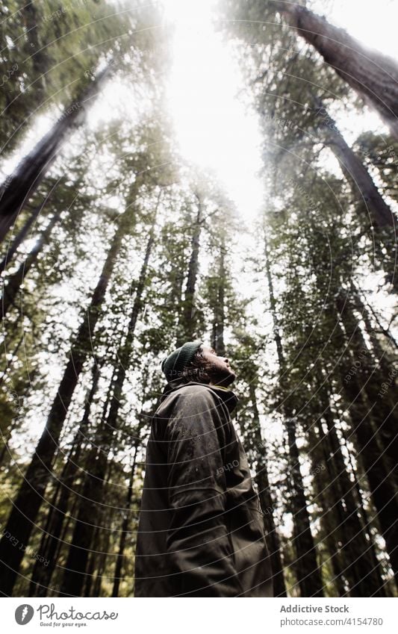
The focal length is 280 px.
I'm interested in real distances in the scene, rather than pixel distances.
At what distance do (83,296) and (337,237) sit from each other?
494 centimetres

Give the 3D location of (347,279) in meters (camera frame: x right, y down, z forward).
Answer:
(2.49, -0.62, 4.70)

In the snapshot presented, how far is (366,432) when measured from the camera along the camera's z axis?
229 inches

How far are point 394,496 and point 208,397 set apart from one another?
217 inches

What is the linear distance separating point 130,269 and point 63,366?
2512 millimetres

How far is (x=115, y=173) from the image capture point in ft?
17.0

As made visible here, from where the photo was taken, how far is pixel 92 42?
332cm

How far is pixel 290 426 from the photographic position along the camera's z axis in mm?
5406

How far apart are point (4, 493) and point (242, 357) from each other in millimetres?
10348

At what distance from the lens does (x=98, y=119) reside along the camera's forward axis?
3857mm

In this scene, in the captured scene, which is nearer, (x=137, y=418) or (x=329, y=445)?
(x=137, y=418)

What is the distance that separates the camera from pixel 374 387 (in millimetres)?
5008

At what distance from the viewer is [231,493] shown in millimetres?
1307

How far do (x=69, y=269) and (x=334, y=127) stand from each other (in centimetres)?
550

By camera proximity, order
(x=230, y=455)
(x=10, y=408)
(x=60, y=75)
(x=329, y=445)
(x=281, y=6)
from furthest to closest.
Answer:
(x=329, y=445) → (x=10, y=408) → (x=281, y=6) → (x=60, y=75) → (x=230, y=455)

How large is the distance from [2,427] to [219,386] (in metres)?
6.89

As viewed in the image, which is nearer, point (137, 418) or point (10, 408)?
point (137, 418)

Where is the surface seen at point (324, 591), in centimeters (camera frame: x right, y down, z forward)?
(442, 966, 990)

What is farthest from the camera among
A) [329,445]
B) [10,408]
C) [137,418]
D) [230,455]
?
[329,445]

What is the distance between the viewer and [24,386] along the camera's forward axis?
6.61 metres

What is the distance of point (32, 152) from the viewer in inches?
120

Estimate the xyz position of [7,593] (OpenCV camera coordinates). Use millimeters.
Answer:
(-3832, 5539, 5629)

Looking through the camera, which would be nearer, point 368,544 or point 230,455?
point 230,455
